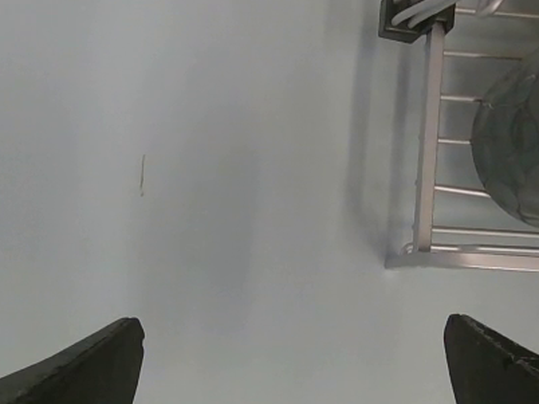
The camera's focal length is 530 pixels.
Input: In gripper-forward terms, how far away is the small black clip near [393, 32] from the tips, in cm? Answer in JSON.
Output: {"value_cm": 18}
Input: In gripper-forward terms, how far away is the rack near [461, 231] from the tips, in cm? Answer in JSON.
Output: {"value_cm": 13}
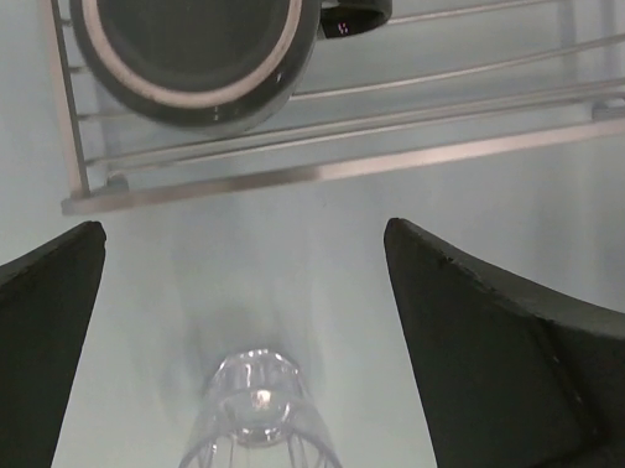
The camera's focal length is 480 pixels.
Input: In gripper-forward terms, how far away is the rack near [508, 52] from the tips, in cm? Answer in JSON.
Output: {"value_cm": 15}
